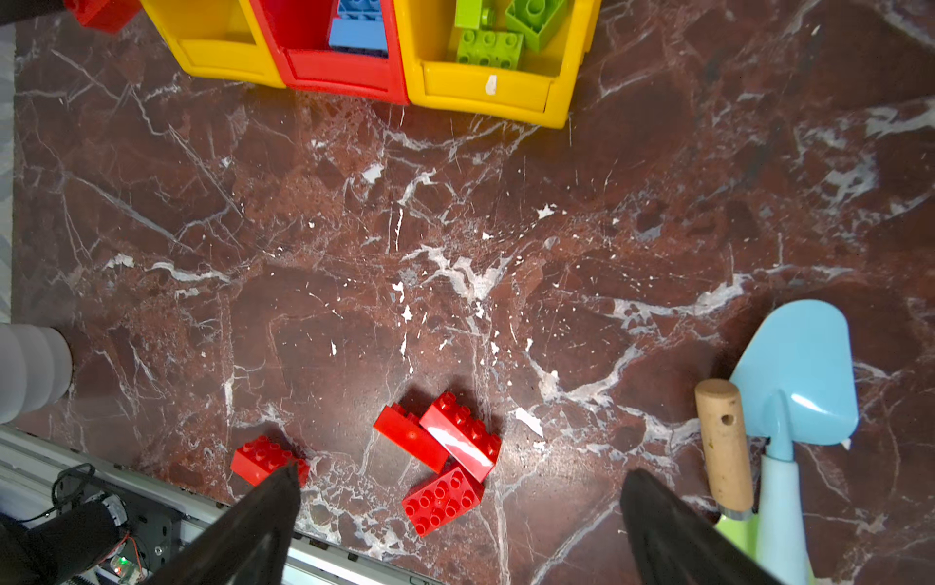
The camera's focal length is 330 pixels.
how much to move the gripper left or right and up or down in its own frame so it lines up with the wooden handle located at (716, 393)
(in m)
right: 0.16 meters; down: 0.05 meters
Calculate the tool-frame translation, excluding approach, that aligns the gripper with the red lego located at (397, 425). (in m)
left: 0.04 meters; down: 0.12 meters
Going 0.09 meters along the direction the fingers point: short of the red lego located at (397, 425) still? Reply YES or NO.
YES
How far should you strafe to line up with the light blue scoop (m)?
right: 0.22 meters
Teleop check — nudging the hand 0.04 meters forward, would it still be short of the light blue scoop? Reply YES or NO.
YES
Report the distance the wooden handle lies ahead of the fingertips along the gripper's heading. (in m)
0.09 meters
